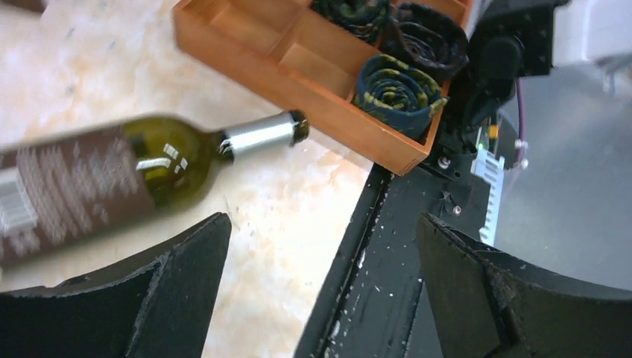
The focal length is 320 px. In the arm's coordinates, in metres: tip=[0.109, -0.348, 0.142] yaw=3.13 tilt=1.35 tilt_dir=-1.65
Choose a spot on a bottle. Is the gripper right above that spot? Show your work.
Bottle: pixel (149, 171)
Spot straight below the gripper: (278, 272)
Error right in the picture: about -0.091 m
Error up in the picture: about 0.041 m
Picture right, in the arm's axes = (cos(yaw), sin(yaw)) = (cos(3.13), sin(3.13)) = (-1.000, 0.012)
Picture up, in the arm's axes = (-sin(yaw), cos(yaw)) = (-0.012, -1.000)
Move = error right * picture right + error up * picture up = -0.091 * (-1.000, 0.012) + 0.041 * (-0.012, -1.000) = (0.091, -0.042) m
Goal = tip + move = (0.109, -0.348) + (0.091, -0.042) = (0.200, -0.390) m
Length of the move = sqrt(0.091^2 + (-0.042)^2) = 0.100 m
Lined up (within 0.02 m)? 0.100 >= 0.02, so no
